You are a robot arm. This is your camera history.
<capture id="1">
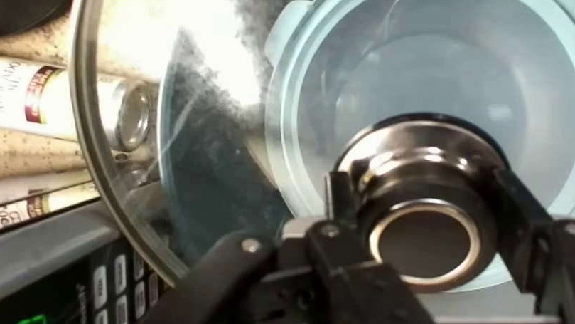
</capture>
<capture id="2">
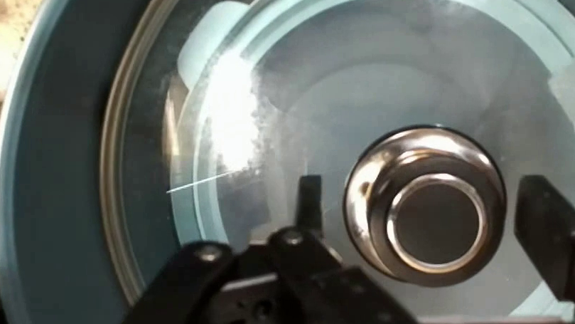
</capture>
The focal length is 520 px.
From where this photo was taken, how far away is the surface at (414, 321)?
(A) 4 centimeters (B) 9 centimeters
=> B
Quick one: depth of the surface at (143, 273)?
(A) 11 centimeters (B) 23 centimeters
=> B
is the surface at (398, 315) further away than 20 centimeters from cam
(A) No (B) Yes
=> A
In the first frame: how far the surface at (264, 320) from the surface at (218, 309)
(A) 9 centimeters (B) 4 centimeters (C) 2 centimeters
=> C
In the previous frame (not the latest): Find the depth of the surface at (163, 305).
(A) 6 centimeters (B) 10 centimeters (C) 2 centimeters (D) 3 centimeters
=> B
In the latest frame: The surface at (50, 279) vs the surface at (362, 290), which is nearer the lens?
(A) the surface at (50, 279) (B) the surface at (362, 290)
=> B
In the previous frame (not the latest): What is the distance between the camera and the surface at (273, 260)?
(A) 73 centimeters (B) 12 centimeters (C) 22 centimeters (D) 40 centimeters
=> B
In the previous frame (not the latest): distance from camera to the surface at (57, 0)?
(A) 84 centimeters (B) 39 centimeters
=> B
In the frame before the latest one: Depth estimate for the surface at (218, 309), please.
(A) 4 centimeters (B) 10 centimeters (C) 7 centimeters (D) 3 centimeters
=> B
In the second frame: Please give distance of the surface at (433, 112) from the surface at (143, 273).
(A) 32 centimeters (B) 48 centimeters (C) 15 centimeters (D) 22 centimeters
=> C
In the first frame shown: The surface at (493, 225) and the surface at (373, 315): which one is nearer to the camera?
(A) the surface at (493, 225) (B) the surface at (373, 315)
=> B
